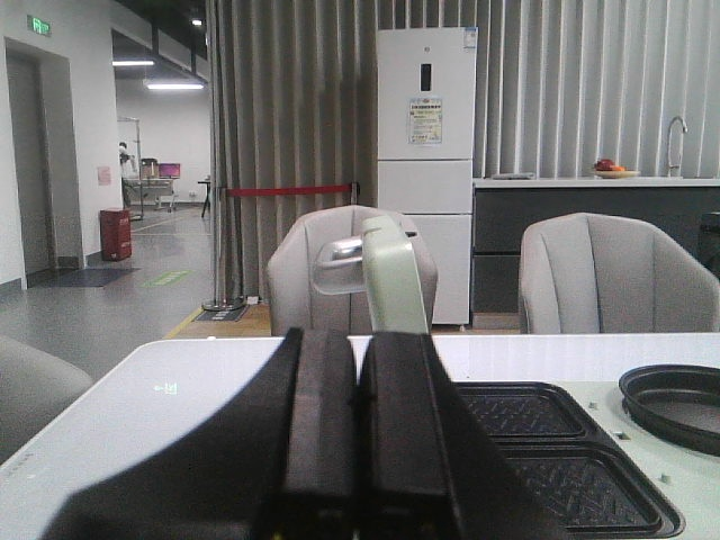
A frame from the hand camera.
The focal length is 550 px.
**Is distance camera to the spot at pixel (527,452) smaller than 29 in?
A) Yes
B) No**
A)

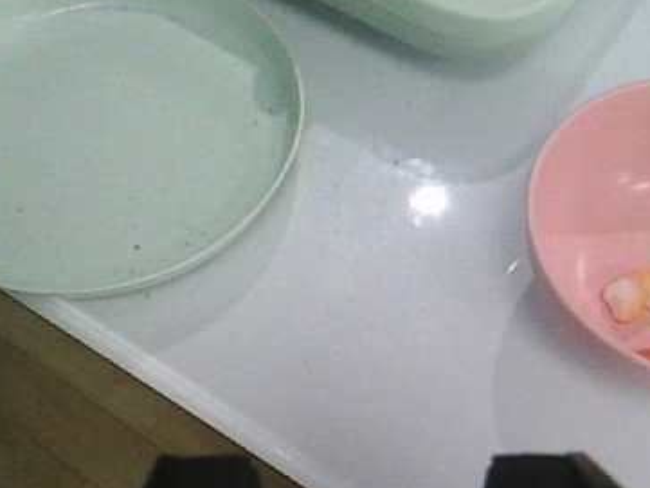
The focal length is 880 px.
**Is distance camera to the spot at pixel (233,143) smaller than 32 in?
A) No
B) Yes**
B)

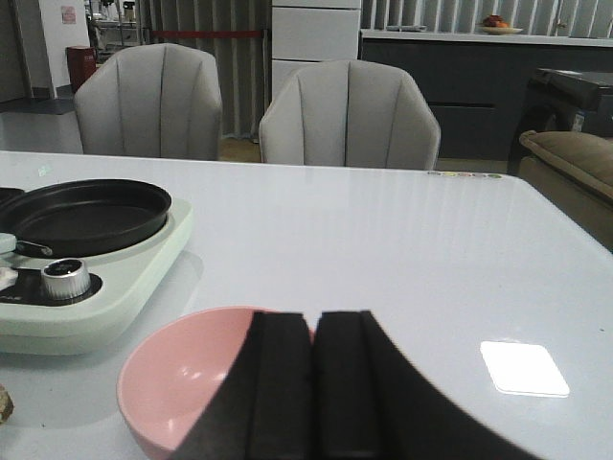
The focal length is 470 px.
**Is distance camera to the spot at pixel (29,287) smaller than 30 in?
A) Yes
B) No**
A)

